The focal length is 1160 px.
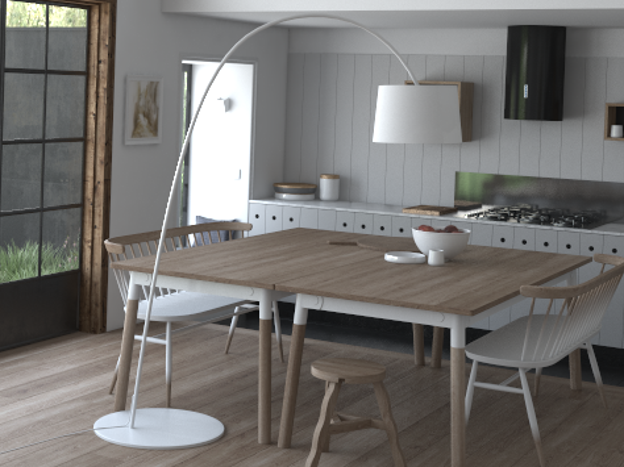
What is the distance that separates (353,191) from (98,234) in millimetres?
2602

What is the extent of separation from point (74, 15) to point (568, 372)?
395 centimetres

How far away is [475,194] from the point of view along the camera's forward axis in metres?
9.03

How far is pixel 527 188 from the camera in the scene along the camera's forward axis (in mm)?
8842

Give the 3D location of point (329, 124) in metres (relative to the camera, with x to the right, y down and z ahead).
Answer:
(0.14, -0.90, 9.52)

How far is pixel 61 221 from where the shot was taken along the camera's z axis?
7405 millimetres

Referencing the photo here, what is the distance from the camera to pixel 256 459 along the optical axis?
17.3ft

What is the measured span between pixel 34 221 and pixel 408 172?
3.27 m

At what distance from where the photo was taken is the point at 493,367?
7251mm

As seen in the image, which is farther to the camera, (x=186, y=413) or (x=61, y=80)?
(x=61, y=80)

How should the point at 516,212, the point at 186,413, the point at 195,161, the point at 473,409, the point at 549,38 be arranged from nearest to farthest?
1. the point at 186,413
2. the point at 473,409
3. the point at 549,38
4. the point at 516,212
5. the point at 195,161

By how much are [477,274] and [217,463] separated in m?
1.64

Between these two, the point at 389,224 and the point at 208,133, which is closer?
the point at 389,224

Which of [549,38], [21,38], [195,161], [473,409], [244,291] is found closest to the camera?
[244,291]

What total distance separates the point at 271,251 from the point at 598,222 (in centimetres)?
310

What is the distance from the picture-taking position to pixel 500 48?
8831 mm

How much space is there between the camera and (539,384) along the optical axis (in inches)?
260

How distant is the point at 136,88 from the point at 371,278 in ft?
9.12

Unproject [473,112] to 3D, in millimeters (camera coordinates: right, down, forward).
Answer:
(1228, -931, 8971)

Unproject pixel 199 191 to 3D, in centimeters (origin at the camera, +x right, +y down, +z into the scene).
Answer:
(-92, -34, 949)

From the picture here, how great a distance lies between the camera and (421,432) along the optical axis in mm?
5833

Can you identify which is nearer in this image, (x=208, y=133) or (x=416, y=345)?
(x=416, y=345)

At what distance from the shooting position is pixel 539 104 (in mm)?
8337
